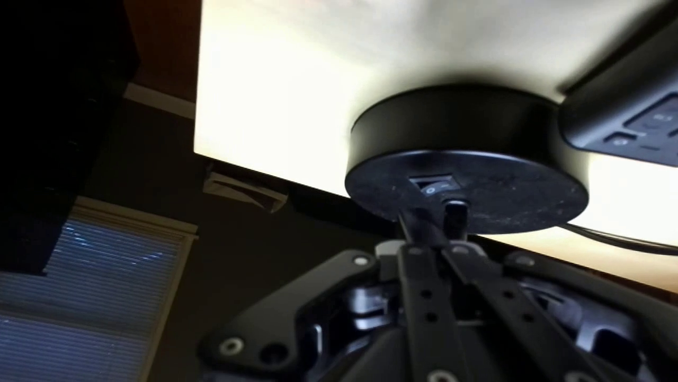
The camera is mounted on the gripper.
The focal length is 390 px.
Does the rocker switch lie beyond 12 cm of the camera? Answer: yep
The spot at <179, 250>: less than 93 cm from camera? Answer: nope
